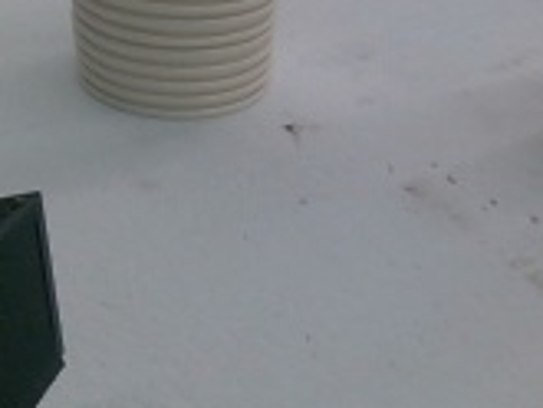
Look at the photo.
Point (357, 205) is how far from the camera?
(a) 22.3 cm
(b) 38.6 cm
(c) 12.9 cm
(a) 22.3 cm
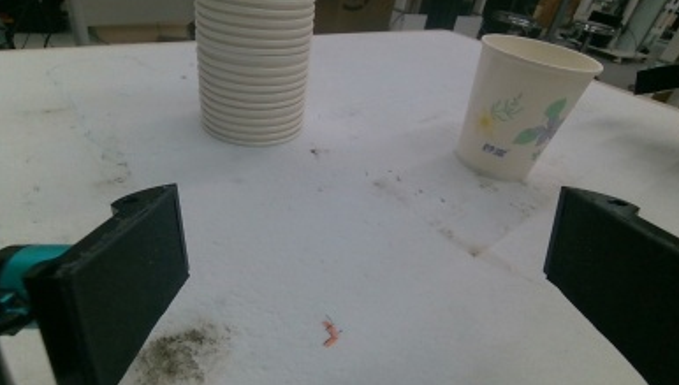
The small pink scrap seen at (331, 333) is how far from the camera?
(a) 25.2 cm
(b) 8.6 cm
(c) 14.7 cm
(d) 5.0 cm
(c) 14.7 cm
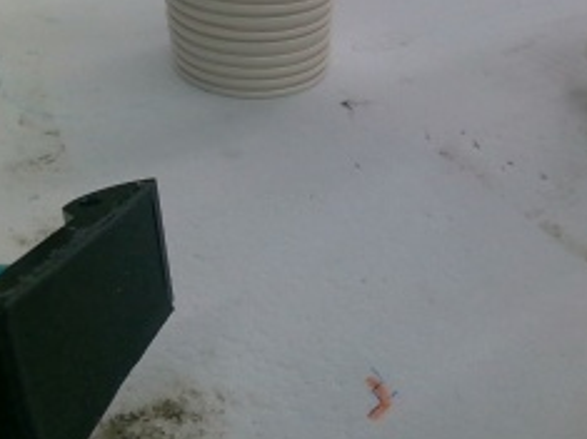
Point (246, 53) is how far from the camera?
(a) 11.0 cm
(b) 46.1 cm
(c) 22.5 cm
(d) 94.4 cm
(c) 22.5 cm
